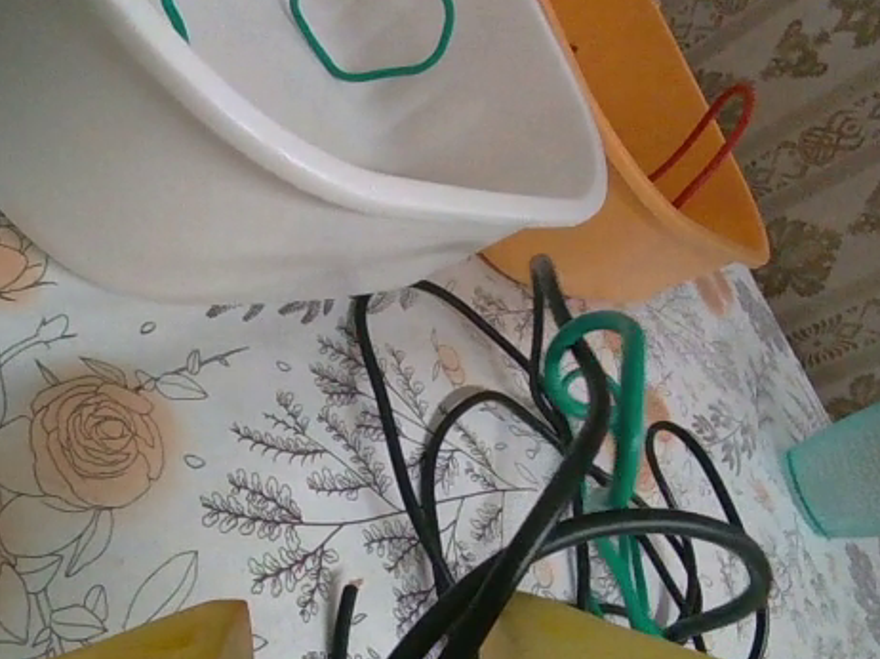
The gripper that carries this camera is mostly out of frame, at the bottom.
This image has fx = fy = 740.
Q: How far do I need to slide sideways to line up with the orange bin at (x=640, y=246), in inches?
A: 3.7 inches to the right, more or less.
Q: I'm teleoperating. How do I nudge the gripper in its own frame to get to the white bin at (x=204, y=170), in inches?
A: Move 0.9 inches to the left, 2.0 inches up and 1.6 inches forward.
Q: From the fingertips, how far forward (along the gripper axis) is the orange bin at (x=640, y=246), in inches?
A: Around 6.7 inches to go.
